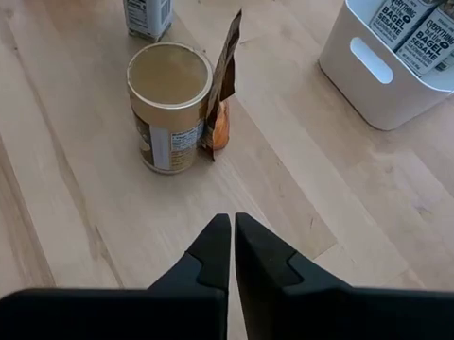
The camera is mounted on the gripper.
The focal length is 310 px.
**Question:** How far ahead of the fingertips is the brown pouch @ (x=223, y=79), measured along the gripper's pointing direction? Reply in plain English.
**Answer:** The along-axis distance from the fingertips to the brown pouch @ (x=223, y=79) works out to 121 mm.

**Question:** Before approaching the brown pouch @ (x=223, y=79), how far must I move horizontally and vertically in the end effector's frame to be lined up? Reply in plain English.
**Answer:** To line the gripper up with the brown pouch @ (x=223, y=79) in its own frame, it should move 4 mm right and 41 mm up.

